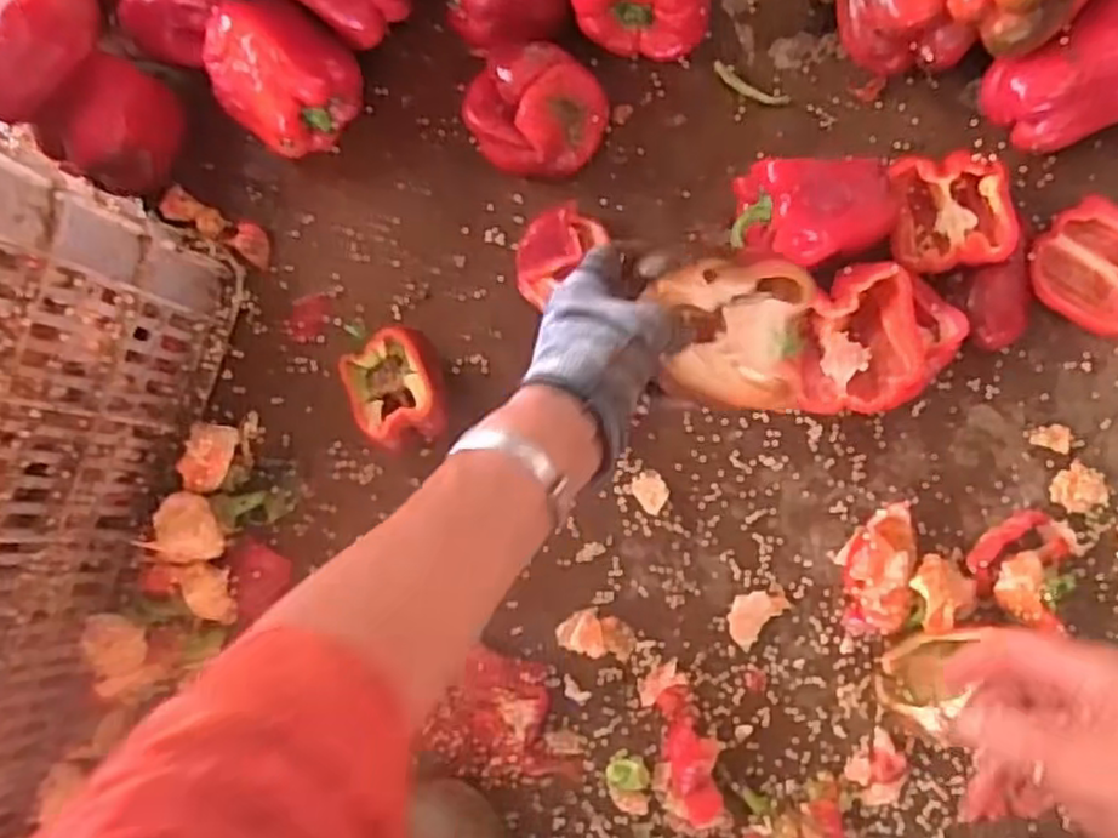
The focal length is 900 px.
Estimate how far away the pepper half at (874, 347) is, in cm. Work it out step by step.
Edges: (806, 332), (968, 332)
True span ≈ 10.8 cm
Span in the image = 968 − 806 = 162 px
Distance = focal length × true span ÷ span in the image = 900 × 10.8 ÷ 162 = 60.0 cm
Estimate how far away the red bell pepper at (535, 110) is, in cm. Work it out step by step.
Edges: (460, 110), (611, 110)
True span ≈ 10.6 cm
Span in the image = 611 − 460 = 151 px
Distance = focal length × true span ÷ span in the image = 900 × 10.6 ÷ 151 = 63.2 cm
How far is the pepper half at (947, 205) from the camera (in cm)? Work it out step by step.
Edges: (891, 235), (1022, 234)
True span ≈ 8.9 cm
Span in the image = √((1022 − 891)² + (235 − 234)²) = 131 px
Distance = focal length × true span ÷ span in the image = 900 × 8.9 ÷ 131 = 61.1 cm
